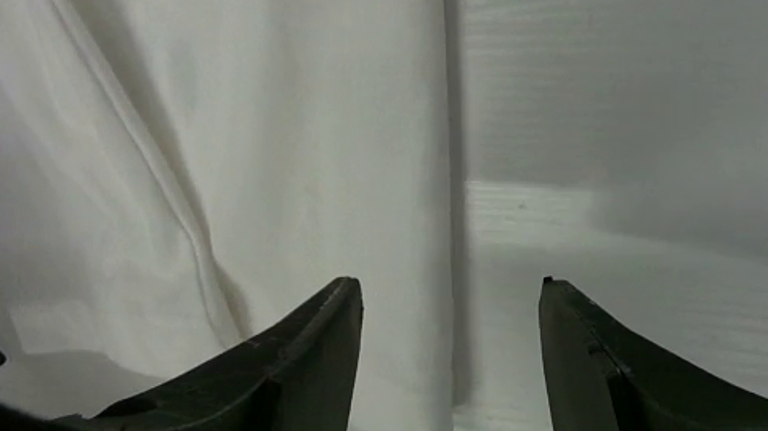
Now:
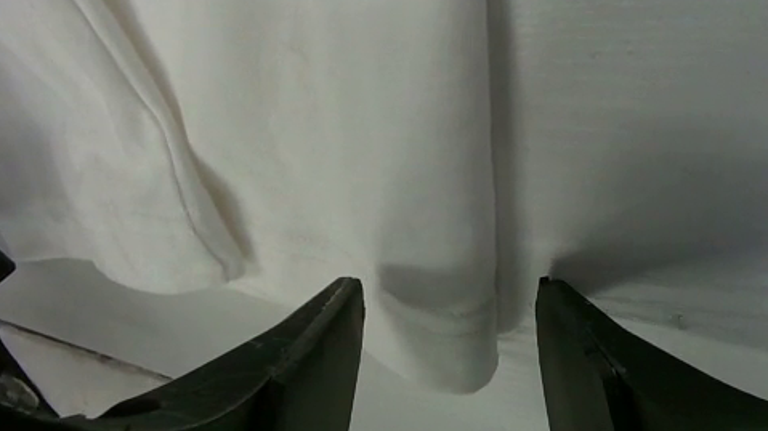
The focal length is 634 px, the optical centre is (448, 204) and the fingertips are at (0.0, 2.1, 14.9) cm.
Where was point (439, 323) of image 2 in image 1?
[406, 390]
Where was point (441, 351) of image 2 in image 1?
[407, 413]
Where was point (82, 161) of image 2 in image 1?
[115, 268]
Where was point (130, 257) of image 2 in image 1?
[147, 347]
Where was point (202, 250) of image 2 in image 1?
[215, 342]
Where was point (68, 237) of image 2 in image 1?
[85, 333]
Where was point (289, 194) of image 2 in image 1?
[292, 298]
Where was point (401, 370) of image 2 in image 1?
out of view
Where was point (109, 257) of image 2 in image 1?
[129, 352]
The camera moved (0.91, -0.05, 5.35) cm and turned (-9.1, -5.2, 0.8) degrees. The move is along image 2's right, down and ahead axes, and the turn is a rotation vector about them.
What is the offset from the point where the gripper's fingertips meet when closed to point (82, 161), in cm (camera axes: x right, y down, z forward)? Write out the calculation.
In image 1: (115, 268)
Lens distortion: small
With the camera's turn undone = (115, 268) rotated by (9.1, 5.2, -0.8) degrees = (187, 170)
Shift in x = 187 - 82 = 105 px
Pixels from centre = 187 - 448 = -261 px
Depth = (focal length * move right - pixels from centre * move ahead) / shift = (634 * 0.91 - (-261) * 5.35) / 105 = (576.94 - (-1396.35)) / 105 = 1973.29 / 105 = 18.8 cm
Right of the camera = (x - centre x) * depth / focal length = (82 - 448) * 18.8 / 634 = -10.9 cm
Down from the camera = (y - centre y) * depth / focal length = (161 - 204) * 18.8 / 634 = -1.3 cm
Offset = (right, down, depth) - fingertips = (-10.9, -1.3, 18.8) - (0.0, 2.1, 14.9) = (-10.9, -3.4, 3.9) cm
Between the fingers? no
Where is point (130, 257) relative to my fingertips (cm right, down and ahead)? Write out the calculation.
In image 1: (147, 347)
Lens distortion: small
With the camera's turn undone = (147, 347) rotated by (9.1, 5.2, -0.8) degrees = (222, 244)
Shift in x = 222 - 130 = 92 px
Pixels from centre = 222 - 448 = -226 px
Depth = (focal length * move right - pixels from centre * move ahead) / shift = (634 * 0.91 - (-226) * 5.35) / 92 = (576.94 - (-1209.1)) / 92 = 1786.04 / 92 = 19.4 cm
Right of the camera = (x - centre x) * depth / focal length = (130 - 448) * 19.4 / 634 = -9.7 cm
Down from the camera = (y - centre y) * depth / focal length = (257 - 204) * 19.4 / 634 = 1.6 cm
Offset = (right, down, depth) - fingertips = (-9.7, 1.6, 19.4) - (0.0, 2.1, 14.9) = (-9.7, -0.5, 4.5) cm
Between the fingers? no
